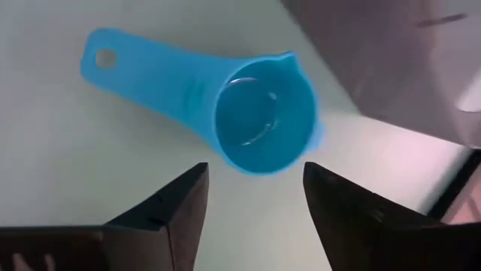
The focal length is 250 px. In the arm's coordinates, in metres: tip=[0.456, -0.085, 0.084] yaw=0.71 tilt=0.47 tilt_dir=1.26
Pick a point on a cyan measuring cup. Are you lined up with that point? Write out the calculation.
Cyan measuring cup: at (255, 120)
Going straight down, the gripper lands at: (229, 159)
Error right in the picture ≈ 0.032 m
Error up in the picture ≈ 0.021 m
Picture right, in the arm's axes = (cos(yaw), sin(yaw)) = (cos(0.71), sin(0.71)) = (0.758, 0.652)
Picture up, in the arm's axes = (-sin(yaw), cos(yaw)) = (-0.652, 0.758)
Move = error right · picture right + error up · picture up = 0.032 · (0.758, 0.652) + 0.021 · (-0.652, 0.758) = (0.011, 0.037) m
New position = tip + move = (0.456, -0.085) + (0.011, 0.037) = (0.467, -0.048) m
Distance to move = √(0.011² + 0.037²) = 0.039 m
Lined up (within 0.02 m)? 0.039 ≥ 0.02, so no
